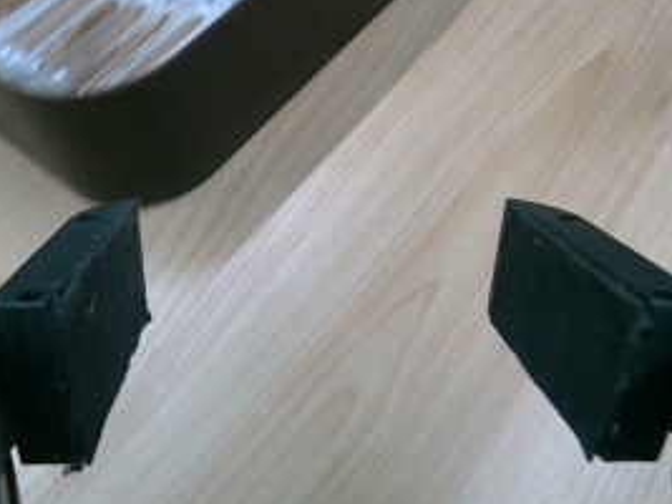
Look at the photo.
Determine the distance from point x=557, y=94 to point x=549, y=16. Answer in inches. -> Around 2.0 inches.
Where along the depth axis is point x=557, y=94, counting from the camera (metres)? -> It's roughly 0.246 metres from the lens.
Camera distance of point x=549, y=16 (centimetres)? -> Roughly 27.1 centimetres.
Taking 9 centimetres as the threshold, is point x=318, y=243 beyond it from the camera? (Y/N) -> Y.
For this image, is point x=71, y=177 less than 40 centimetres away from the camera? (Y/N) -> Y.
